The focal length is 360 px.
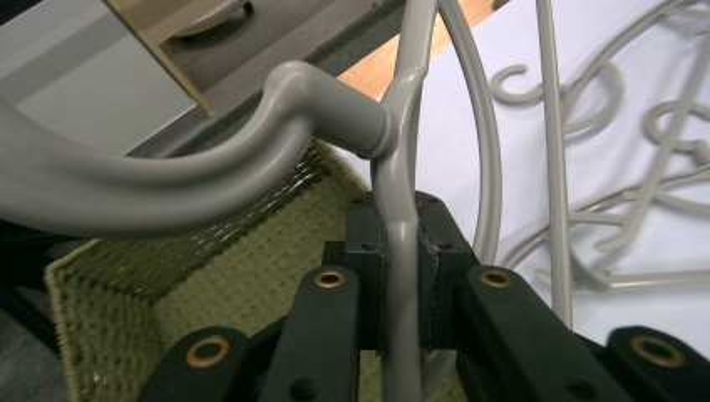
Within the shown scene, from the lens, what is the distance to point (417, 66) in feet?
0.35

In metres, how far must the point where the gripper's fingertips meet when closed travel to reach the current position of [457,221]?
0.27

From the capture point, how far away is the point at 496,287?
0.231 feet

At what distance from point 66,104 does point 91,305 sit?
1.14m

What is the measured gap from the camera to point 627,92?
0.39m

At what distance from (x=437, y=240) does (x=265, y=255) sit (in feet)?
1.11

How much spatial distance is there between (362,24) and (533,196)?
4.502 ft

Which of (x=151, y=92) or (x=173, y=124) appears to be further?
(x=173, y=124)

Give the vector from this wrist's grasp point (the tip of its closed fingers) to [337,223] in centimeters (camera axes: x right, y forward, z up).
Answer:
(-2.9, 28.0, -1.7)

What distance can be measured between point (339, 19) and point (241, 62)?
45.2 cm

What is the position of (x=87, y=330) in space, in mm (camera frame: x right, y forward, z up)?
(-222, 299, -108)

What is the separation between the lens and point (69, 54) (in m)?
1.07

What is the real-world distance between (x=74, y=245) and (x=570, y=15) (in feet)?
5.04

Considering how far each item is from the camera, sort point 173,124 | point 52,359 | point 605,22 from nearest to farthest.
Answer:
1. point 605,22
2. point 52,359
3. point 173,124

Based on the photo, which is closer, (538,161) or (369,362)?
(369,362)

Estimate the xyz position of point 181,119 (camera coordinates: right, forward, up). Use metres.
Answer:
(-0.673, 1.399, 0.314)

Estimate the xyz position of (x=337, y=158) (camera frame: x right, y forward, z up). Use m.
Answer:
(-0.015, 0.296, 0.035)

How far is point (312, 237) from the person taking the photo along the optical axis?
39.3 cm

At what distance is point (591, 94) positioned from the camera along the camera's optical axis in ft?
1.31

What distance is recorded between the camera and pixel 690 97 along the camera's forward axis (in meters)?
0.37

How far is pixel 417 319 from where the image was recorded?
0.09m

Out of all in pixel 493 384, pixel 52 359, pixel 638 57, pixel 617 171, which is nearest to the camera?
pixel 493 384

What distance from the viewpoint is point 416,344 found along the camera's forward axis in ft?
0.28

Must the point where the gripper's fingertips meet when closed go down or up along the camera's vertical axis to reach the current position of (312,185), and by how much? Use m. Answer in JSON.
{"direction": "up", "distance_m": 0.026}

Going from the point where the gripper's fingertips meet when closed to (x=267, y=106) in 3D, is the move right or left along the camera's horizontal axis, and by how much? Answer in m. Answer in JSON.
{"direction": "left", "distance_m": 0.027}

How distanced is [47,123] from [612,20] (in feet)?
4.84
